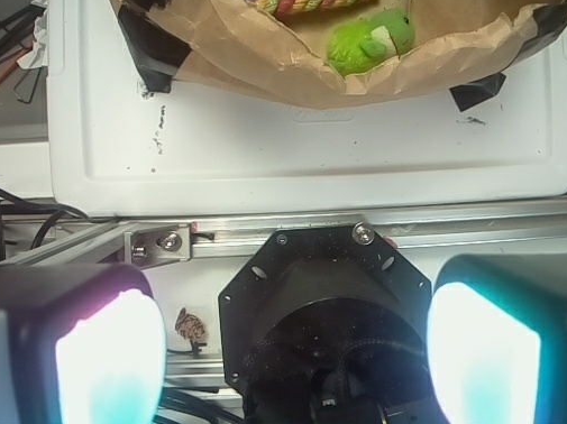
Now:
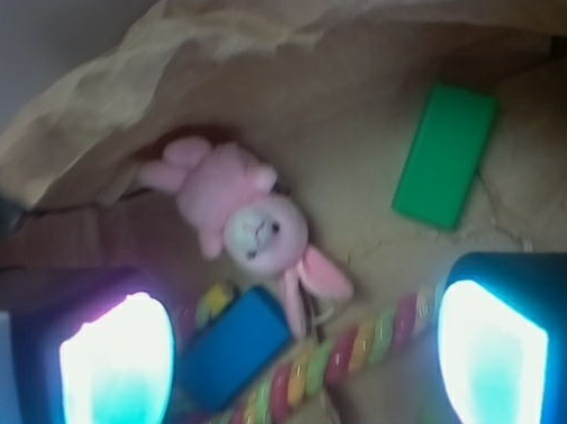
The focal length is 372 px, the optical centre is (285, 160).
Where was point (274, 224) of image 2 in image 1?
out of view
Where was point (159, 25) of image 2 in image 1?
out of view
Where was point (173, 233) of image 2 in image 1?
out of view
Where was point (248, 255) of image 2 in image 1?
out of view
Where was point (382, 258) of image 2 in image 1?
out of view
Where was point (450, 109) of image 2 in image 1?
out of view
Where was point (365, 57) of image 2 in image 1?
out of view
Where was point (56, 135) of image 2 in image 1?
out of view
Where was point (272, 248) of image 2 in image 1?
out of view
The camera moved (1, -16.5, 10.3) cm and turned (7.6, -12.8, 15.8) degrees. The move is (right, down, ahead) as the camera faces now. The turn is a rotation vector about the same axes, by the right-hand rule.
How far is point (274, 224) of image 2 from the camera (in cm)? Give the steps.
Same point in image 1: out of view, so can't triangulate
Estimated depth ≈ 15.1 cm
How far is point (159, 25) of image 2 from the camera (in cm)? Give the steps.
Same point in image 1: out of view, so can't triangulate
Estimated depth ≈ 8.6 cm
